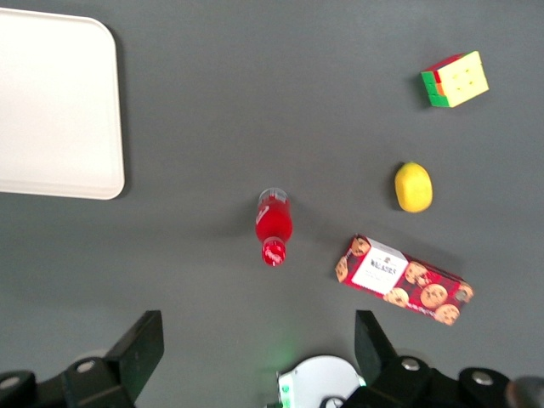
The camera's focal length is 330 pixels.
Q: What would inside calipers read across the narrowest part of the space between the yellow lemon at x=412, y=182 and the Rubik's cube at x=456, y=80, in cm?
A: about 8.8 centimeters
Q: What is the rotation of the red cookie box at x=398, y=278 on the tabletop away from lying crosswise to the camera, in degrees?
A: about 25°
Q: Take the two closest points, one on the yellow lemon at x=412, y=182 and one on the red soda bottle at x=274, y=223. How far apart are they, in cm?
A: about 17.6 centimeters
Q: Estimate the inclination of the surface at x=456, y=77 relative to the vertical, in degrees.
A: about 88°
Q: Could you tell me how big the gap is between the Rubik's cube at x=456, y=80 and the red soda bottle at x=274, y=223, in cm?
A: about 26.1 centimeters
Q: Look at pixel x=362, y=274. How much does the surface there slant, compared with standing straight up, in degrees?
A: about 89°
